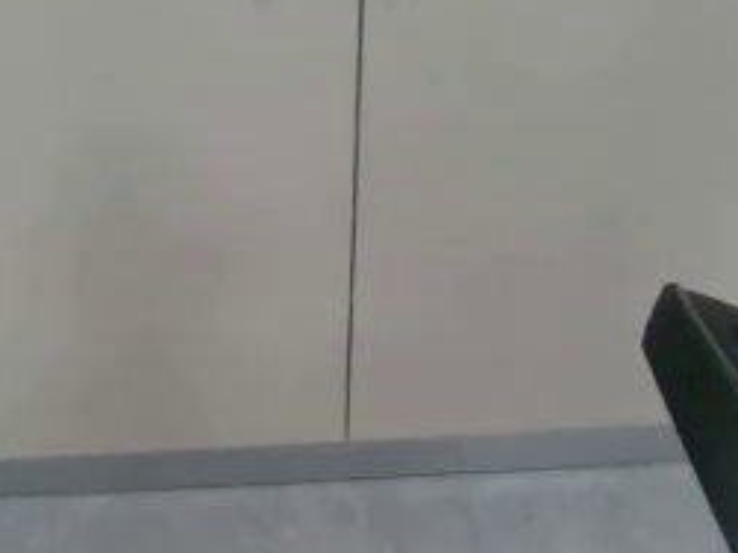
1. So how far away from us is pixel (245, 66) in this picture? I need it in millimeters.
About 632 mm.
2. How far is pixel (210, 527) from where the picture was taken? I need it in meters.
About 0.88 m.
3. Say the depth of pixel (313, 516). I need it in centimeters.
About 90 cm.
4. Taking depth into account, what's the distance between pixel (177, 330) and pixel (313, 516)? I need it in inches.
About 10 in.
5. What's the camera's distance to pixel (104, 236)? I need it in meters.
About 0.69 m.
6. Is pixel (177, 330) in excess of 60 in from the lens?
No.
